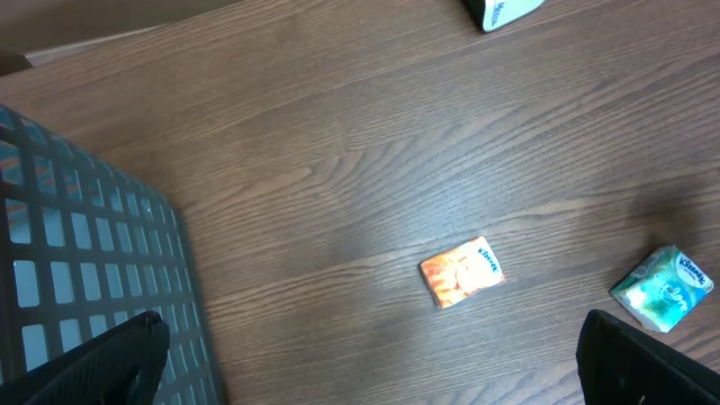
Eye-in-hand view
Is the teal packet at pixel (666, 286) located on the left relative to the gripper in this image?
no
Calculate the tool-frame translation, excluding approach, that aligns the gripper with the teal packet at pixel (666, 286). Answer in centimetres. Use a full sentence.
To line the gripper up with the teal packet at pixel (666, 286) in its own frame, it should move 28.9cm right and 14.9cm down.
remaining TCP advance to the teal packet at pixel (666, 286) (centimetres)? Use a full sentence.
To be level with the teal packet at pixel (666, 286), the gripper must still advance 20.3cm.
